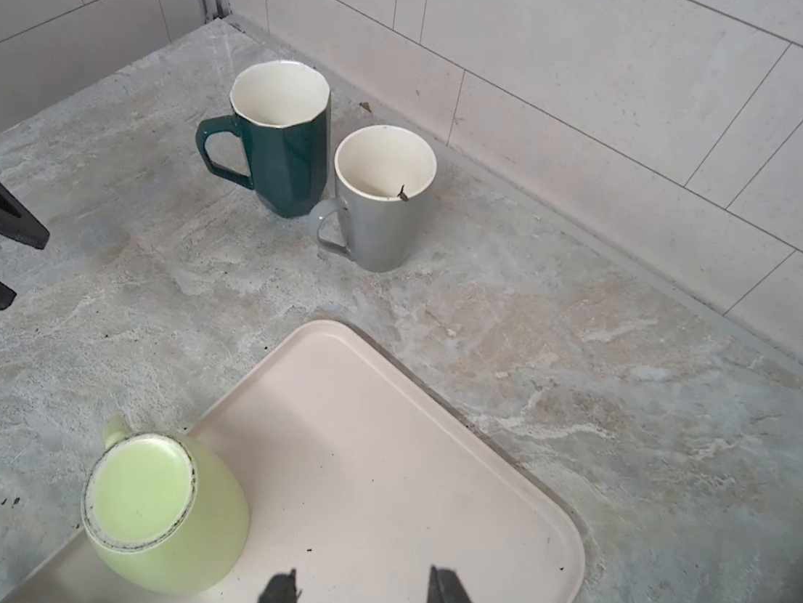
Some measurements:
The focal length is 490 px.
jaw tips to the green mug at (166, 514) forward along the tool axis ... 0.121 m.
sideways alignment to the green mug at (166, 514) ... 0.097 m to the left.
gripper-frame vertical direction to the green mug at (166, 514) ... Down.
